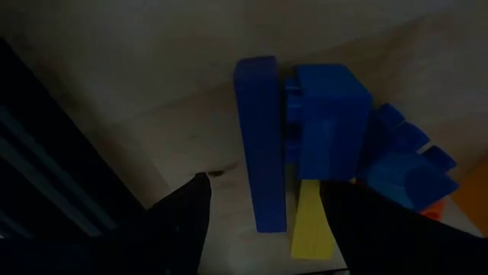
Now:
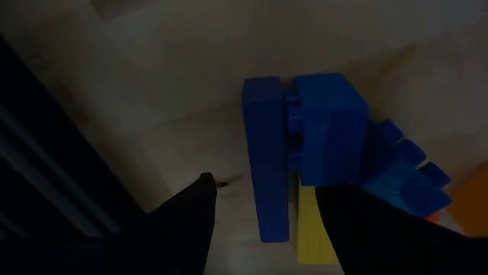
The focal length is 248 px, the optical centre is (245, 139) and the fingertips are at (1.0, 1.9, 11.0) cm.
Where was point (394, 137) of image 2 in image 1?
[395, 122]
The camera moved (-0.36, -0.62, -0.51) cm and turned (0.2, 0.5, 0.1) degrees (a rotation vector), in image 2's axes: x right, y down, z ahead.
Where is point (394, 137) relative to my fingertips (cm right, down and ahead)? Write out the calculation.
Match in image 1: (395, 122)
Lens distortion: small, but the parallax is too slight for a reliable depth
Depth by eye: about 10.1 cm
Right of the camera = (x - centre x) * depth / focal length = (394 - 245) * 10.1 / 248 = 6.1 cm
Down from the camera = (y - centre y) * depth / focal length = (137 - 139) * 10.1 / 248 = -0.1 cm
Offset = (right, down, depth) - fingertips = (6.1, -0.1, 10.1) - (1.0, 1.9, 11.0) = (5.1, -2.0, -0.9) cm
Would the fingertips close on that exact spot? no
